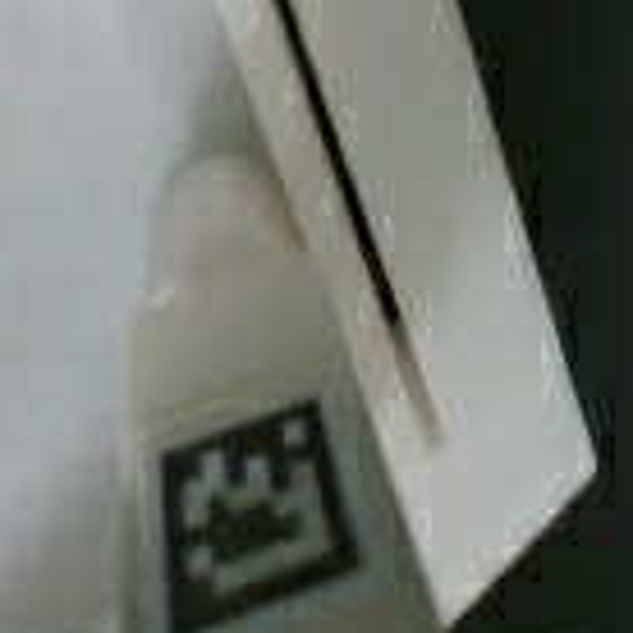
Question: Roughly how much farther back than the spot at column 373, row 217 is the spot at column 61, row 383?
A. 26 millimetres
B. 14 millimetres
Answer: A. 26 millimetres

Question: Depth to the spot at column 525, row 456, please.
A. 133 millimetres
B. 247 millimetres
C. 461 millimetres
Answer: A. 133 millimetres

Question: How far away from the viewer does the spot at column 474, row 162 sit?
A. 57 millimetres
B. 118 millimetres
C. 82 millimetres
Answer: B. 118 millimetres

Question: what depth is the spot at column 332, row 153 at
A. 119 millimetres
B. 170 millimetres
C. 245 millimetres
Answer: A. 119 millimetres

Question: Does the spot at column 305, row 139 sit beyond the 70 millimetres mark from the camera?
A. Yes
B. No
Answer: A. Yes

Question: the spot at column 52, row 305 further than 300 millimetres from cam
A. No
B. Yes
Answer: A. No

Question: Checking: how far is the spot at column 52, row 305 from the spot at column 332, row 153?
A. 28 millimetres
B. 60 millimetres
Answer: B. 60 millimetres

